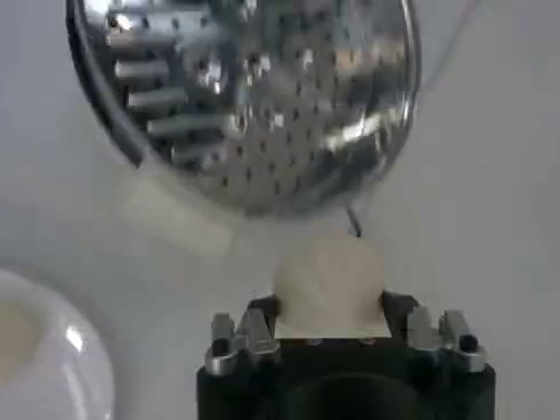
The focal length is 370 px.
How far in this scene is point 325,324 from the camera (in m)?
0.183

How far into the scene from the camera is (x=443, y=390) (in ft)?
0.374

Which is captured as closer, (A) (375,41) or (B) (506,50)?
(A) (375,41)

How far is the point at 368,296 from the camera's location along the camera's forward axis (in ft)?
0.636

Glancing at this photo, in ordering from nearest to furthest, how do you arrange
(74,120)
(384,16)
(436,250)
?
1. (384,16)
2. (74,120)
3. (436,250)

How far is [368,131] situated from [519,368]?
0.508 meters

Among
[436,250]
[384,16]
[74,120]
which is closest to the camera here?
[384,16]

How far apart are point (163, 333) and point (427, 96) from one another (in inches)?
19.21

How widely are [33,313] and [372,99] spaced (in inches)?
15.84

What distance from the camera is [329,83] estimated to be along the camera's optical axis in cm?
36.3

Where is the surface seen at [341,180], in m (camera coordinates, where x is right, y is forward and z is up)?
(0.060, 0.358, 0.028)

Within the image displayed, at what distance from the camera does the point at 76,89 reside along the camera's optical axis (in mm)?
418

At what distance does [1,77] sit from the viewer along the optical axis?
0.390 m

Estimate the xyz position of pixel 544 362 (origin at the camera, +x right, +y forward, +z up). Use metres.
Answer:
(0.472, 0.612, -0.271)

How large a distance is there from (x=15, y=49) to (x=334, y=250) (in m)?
0.394

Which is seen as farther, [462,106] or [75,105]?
[462,106]

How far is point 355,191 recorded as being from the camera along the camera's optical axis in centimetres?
35.4

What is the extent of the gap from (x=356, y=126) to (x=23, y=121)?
1.097 ft

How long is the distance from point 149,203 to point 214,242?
0.091 metres

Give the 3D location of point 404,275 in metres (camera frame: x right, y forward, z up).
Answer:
(0.172, 0.499, -0.090)

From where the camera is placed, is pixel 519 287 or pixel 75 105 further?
pixel 519 287

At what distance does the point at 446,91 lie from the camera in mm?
539

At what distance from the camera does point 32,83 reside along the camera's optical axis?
400 millimetres
